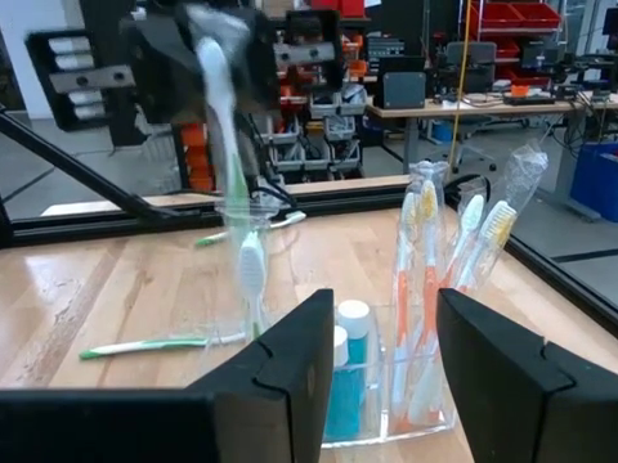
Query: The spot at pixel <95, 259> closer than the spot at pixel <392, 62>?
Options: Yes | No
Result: Yes
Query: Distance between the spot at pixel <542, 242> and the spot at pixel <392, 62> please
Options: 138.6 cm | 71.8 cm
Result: 138.6 cm
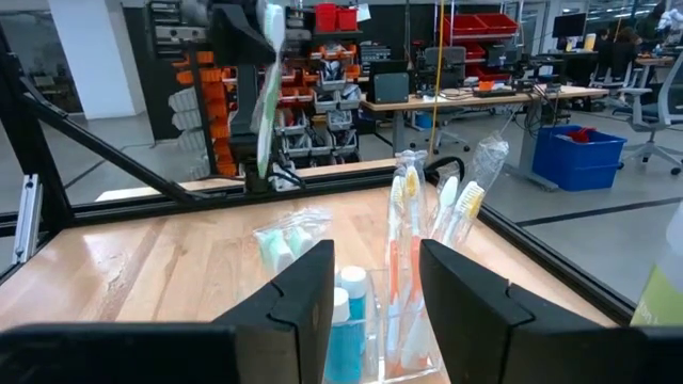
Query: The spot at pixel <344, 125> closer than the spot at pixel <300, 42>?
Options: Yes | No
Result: No
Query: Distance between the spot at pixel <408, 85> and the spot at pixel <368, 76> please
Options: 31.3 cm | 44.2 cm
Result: 31.3 cm
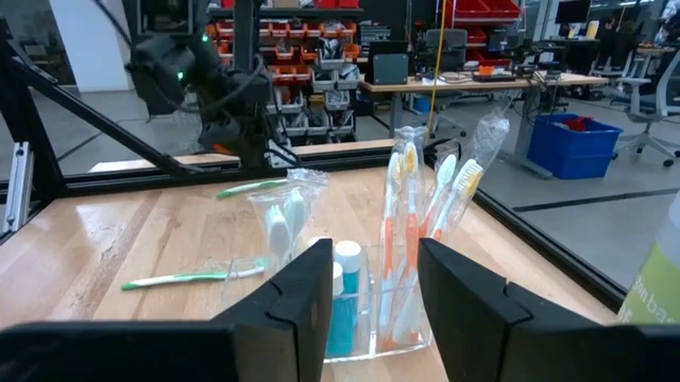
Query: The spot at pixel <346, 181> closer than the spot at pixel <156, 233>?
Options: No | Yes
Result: No
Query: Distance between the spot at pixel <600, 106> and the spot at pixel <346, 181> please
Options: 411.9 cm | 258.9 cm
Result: 411.9 cm
